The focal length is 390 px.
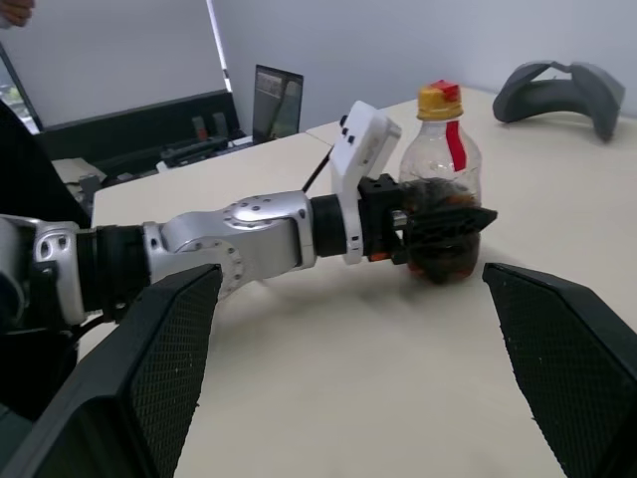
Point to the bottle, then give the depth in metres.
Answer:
(443, 189), 0.298 metres

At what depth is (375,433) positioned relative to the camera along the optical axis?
24.1cm

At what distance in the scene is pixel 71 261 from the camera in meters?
0.24

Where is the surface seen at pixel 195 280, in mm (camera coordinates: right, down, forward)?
(-26, 8, 85)

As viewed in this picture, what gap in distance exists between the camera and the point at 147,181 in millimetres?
666

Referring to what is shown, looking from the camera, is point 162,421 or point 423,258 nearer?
point 162,421

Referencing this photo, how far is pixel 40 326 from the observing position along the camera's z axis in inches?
9.65

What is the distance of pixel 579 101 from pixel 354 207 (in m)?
0.47

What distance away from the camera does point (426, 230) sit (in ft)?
0.98

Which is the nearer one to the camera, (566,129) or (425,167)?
(425,167)

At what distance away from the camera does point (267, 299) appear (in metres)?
0.36

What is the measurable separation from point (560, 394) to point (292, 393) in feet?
0.74

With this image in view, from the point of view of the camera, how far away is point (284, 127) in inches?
36.26

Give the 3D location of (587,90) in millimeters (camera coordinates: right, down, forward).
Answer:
(362, -203, 511)

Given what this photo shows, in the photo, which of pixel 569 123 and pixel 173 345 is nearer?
pixel 173 345

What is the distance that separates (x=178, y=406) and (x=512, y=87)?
65.6 cm

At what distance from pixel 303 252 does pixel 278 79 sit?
0.72m

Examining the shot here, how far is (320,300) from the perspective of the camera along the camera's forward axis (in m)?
0.34
